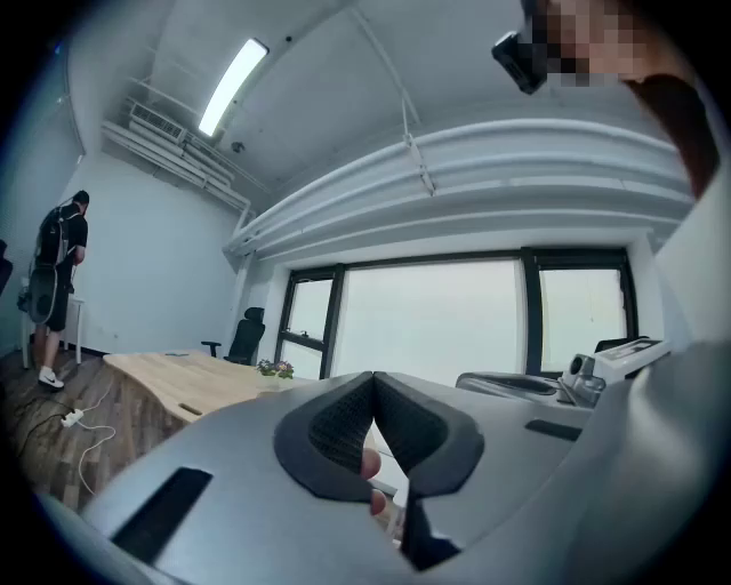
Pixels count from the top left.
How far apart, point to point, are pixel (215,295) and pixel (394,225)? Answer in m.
roughly 2.842 m
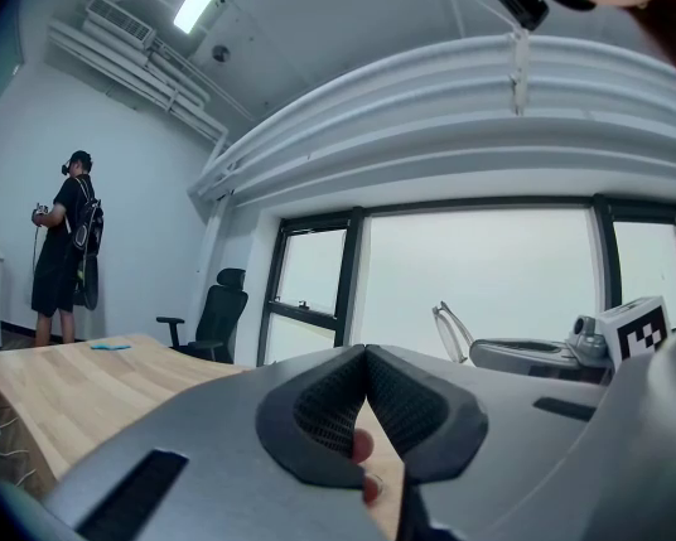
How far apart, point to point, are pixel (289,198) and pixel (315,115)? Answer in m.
roughly 0.719 m
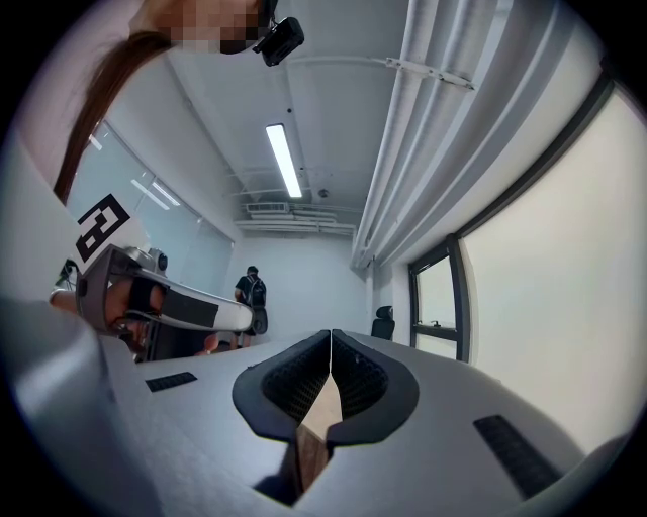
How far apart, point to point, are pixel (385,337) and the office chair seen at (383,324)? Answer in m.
roughly 0.187 m
